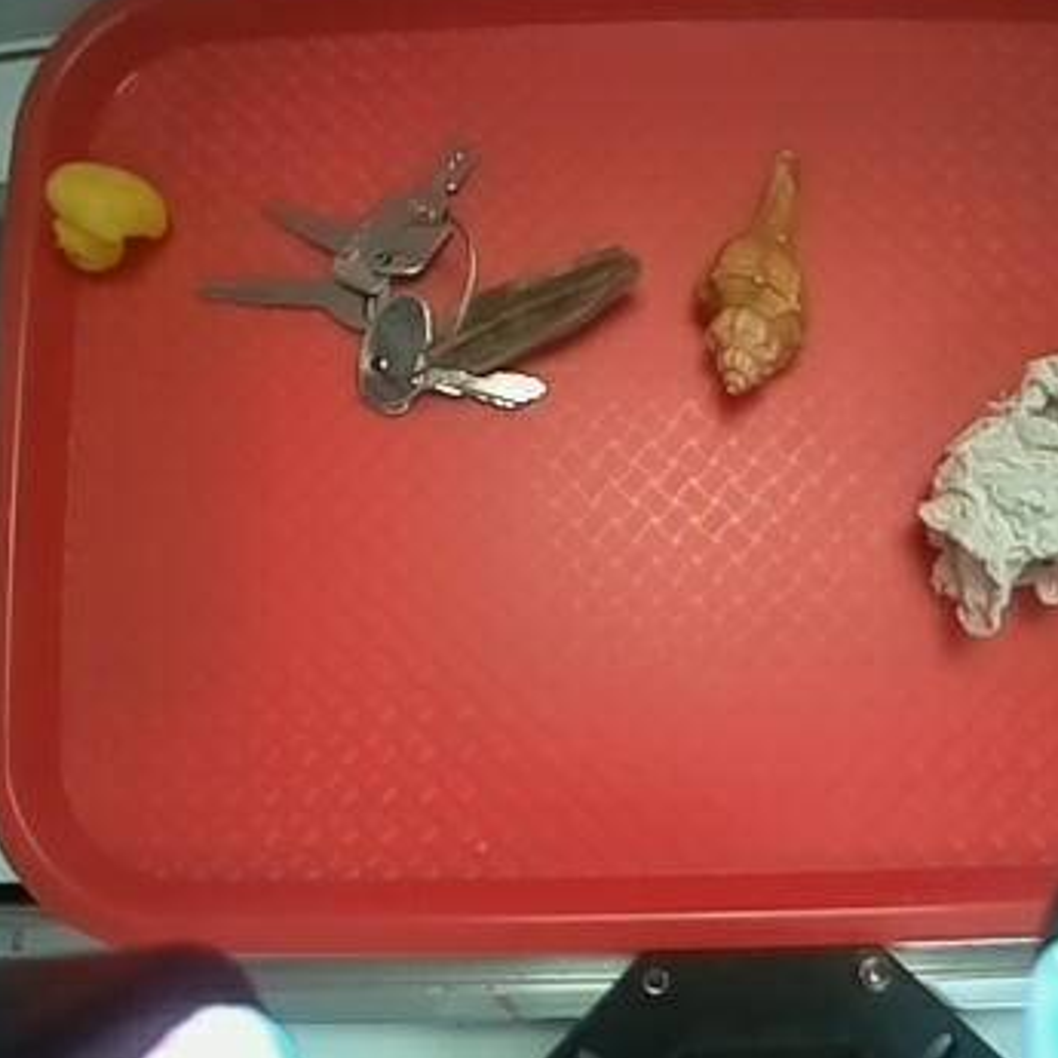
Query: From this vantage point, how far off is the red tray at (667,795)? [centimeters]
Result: 29.1 cm
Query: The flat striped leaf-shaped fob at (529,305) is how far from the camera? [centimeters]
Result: 29.6 cm
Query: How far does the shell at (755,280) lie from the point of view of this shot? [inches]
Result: 10.9 in
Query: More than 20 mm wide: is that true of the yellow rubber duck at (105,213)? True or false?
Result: true
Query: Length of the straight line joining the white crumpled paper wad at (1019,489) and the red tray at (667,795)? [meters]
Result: 0.130 m
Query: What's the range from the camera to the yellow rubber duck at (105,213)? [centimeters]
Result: 28.3 cm
